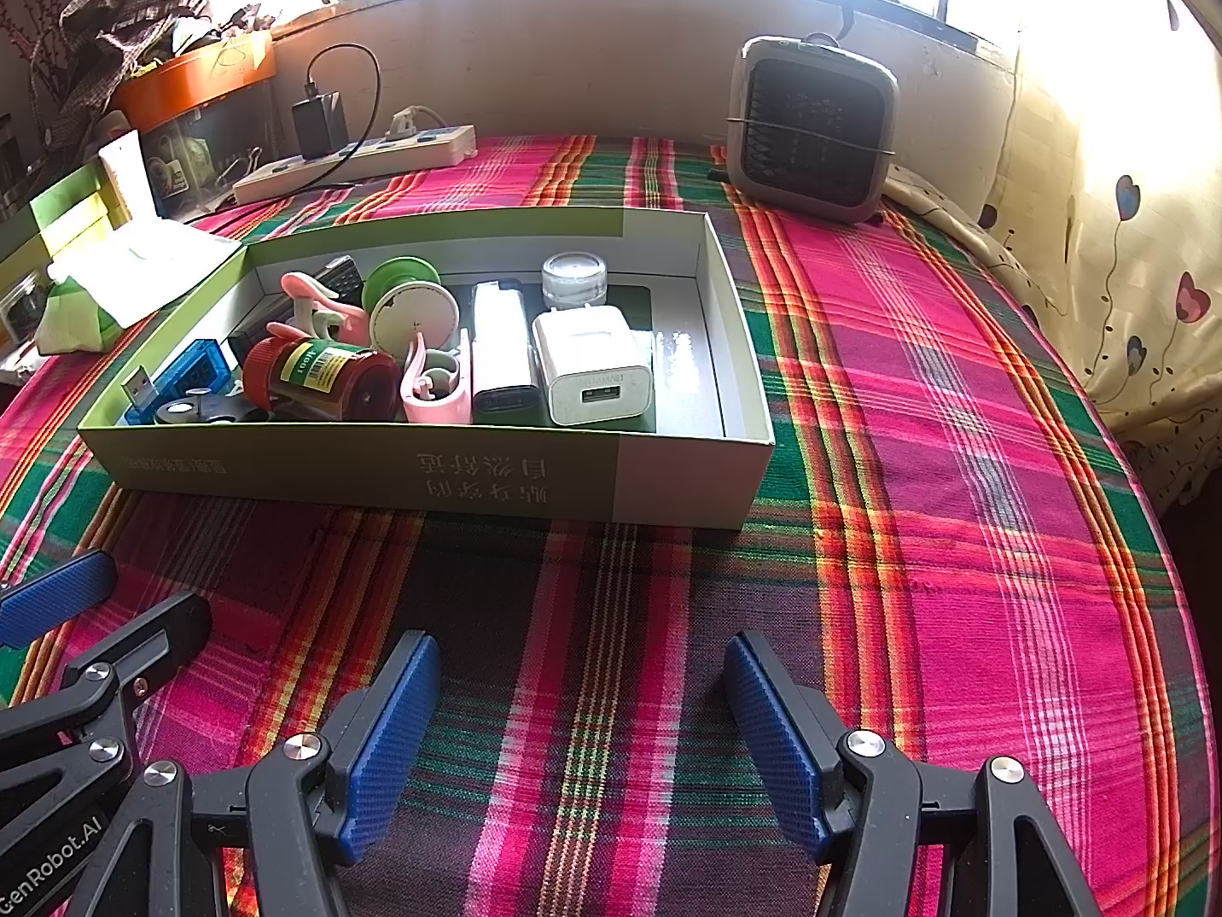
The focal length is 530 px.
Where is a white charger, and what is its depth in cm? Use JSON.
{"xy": [597, 375], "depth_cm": 15.7}
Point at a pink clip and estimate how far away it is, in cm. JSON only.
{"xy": [450, 410], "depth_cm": 15.4}
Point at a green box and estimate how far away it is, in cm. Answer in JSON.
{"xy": [692, 476], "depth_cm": 12.9}
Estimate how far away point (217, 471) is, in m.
0.142
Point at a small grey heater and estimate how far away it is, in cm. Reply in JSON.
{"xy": [811, 113], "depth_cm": 25.4}
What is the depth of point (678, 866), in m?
0.093
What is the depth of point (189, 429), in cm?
12.6
